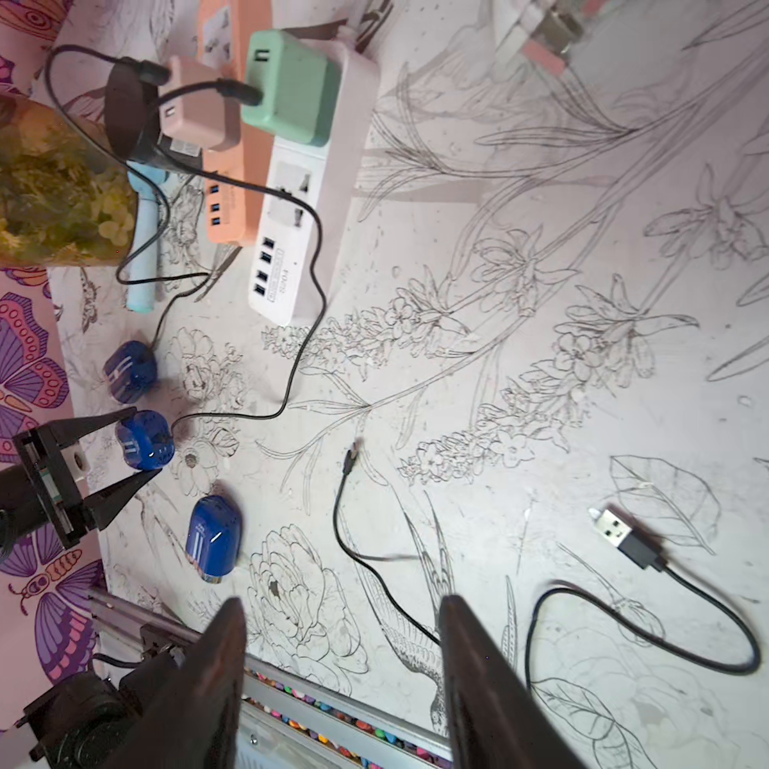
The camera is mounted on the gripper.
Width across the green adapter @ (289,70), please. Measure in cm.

approx. 4.9 centimeters

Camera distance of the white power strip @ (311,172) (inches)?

approx. 10.3 inches

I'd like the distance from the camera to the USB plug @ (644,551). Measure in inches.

approx. 7.7 inches

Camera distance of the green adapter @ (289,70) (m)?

approx. 0.214 meters

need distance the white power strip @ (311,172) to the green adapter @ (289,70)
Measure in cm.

approx. 5.5 centimeters

